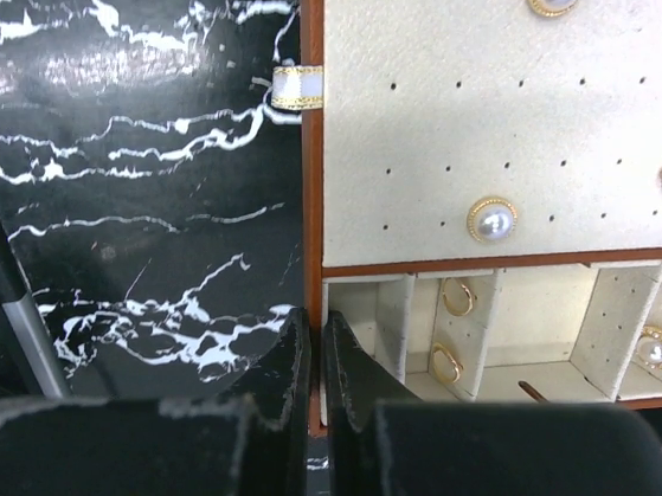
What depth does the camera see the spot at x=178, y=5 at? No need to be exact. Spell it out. twenty-one centimetres
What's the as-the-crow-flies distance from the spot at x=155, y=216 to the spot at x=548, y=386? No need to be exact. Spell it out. twenty-one centimetres
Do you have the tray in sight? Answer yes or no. yes
